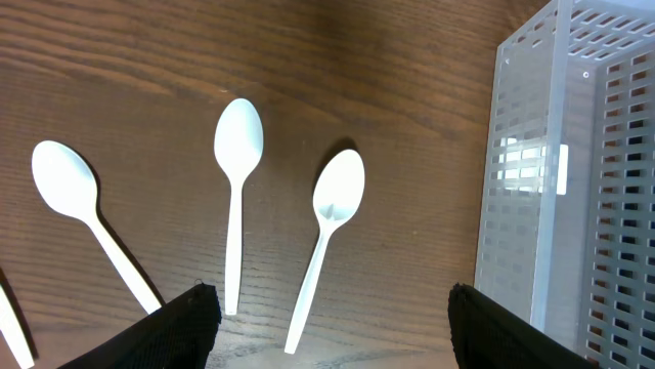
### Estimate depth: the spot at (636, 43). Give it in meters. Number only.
0.269

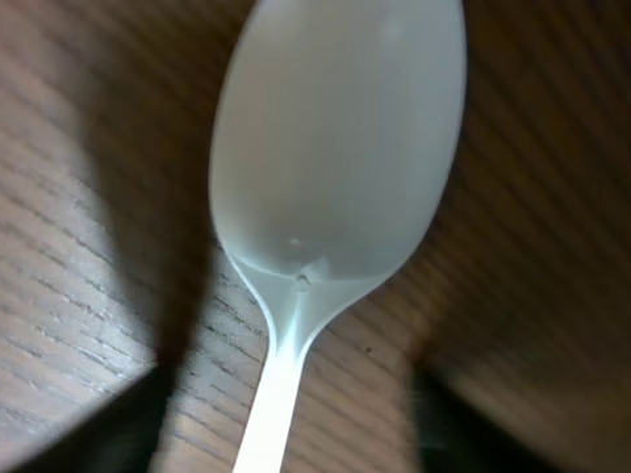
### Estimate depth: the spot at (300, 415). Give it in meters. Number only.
0.105

